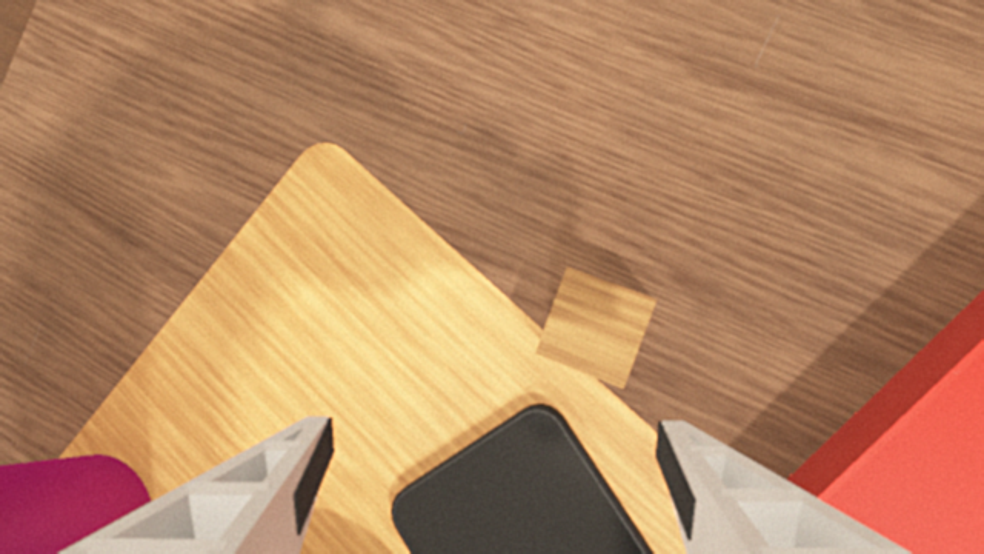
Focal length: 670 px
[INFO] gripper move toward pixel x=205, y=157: Left 4.7 inches / up 1.5 inches / forward 5.9 inches.
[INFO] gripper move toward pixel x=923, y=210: Right 5.4 inches / up 1.2 inches / forward 3.4 inches.
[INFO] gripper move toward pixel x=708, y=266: Right 2.9 inches / up 0.3 inches / forward 3.7 inches.
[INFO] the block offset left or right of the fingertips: Right 1.2 inches.
